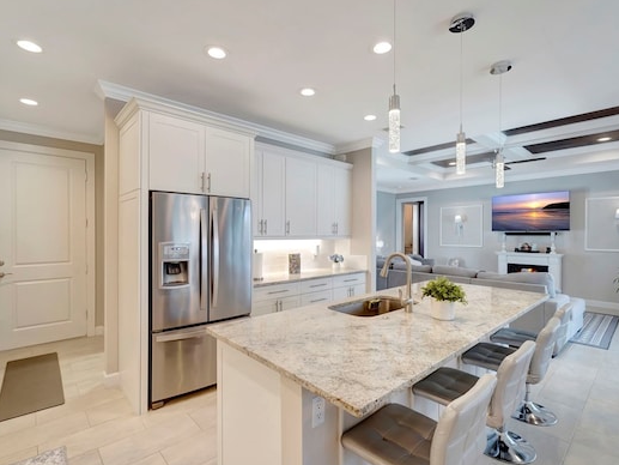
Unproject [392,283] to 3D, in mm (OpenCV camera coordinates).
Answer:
(1476, 913, 5795)

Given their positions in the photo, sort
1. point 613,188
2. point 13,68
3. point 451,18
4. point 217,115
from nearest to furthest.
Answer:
1. point 451,18
2. point 13,68
3. point 217,115
4. point 613,188

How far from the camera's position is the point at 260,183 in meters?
3.85

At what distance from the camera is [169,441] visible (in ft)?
7.50

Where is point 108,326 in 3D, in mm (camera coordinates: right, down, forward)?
(-1931, 901, 3059)

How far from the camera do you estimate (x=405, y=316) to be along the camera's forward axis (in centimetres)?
211

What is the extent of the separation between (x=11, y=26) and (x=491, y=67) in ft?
11.3

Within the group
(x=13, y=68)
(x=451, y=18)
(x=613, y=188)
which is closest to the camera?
(x=451, y=18)

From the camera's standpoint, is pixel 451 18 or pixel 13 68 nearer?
pixel 451 18

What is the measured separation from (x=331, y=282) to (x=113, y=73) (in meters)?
3.18

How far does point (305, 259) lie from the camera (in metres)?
4.81

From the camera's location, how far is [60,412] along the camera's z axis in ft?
8.63

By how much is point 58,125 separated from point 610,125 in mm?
6970

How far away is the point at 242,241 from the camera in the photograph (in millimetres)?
3180

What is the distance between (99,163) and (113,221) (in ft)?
6.56

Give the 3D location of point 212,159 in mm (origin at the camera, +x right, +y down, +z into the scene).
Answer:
(-915, -682, 3017)

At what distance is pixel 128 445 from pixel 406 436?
6.52 feet

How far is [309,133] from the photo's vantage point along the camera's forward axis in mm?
4336

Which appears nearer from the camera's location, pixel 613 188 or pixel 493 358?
pixel 493 358

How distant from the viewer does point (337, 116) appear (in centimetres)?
372

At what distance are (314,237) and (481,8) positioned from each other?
3.05m

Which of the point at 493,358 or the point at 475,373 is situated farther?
the point at 475,373

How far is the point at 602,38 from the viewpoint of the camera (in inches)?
87.6
